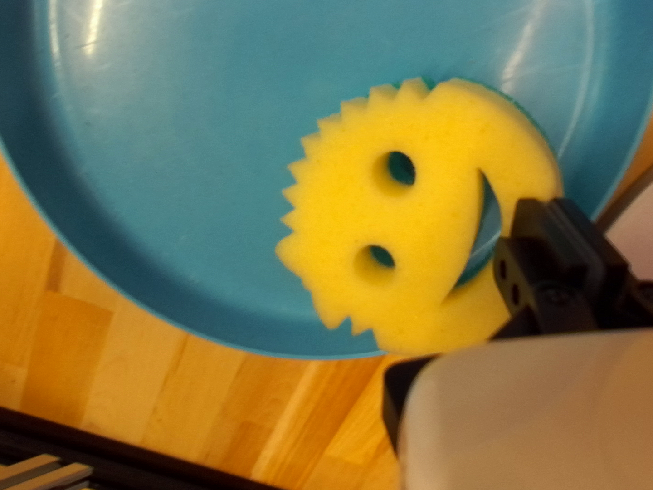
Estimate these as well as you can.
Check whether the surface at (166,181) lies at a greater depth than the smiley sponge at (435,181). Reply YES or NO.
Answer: YES.
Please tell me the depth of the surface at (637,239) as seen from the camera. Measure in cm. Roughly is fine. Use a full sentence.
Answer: The surface at (637,239) is at a depth of 22 cm.
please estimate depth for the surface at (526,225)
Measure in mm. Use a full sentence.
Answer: Along the camera's viewing axis, the surface at (526,225) is 140 mm out.
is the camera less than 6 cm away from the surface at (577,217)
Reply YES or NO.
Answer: NO.
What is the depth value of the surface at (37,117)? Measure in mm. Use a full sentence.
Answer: The range from the camera to the surface at (37,117) is 201 mm.
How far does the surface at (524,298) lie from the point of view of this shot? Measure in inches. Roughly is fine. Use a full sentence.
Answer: Relative to the camera, the surface at (524,298) sits at a depth of 5 in.
